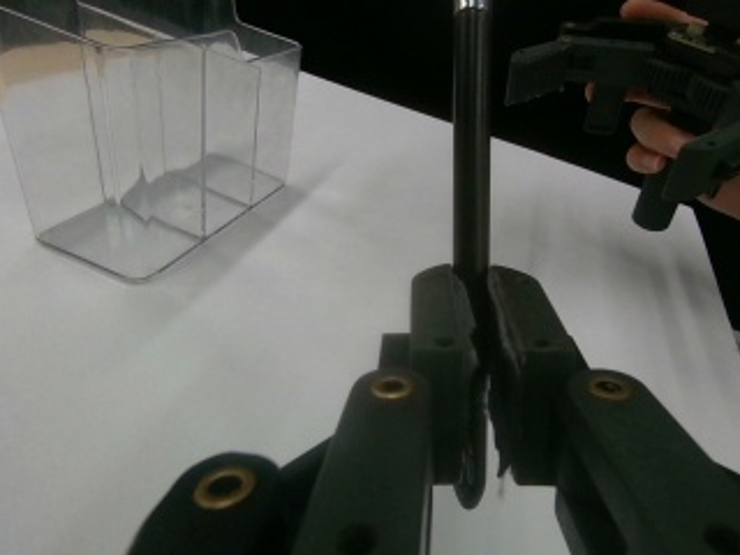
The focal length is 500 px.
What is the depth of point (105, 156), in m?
0.183
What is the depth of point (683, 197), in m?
0.185
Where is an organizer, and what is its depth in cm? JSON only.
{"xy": [146, 86], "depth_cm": 17.5}
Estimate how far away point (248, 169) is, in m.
0.263
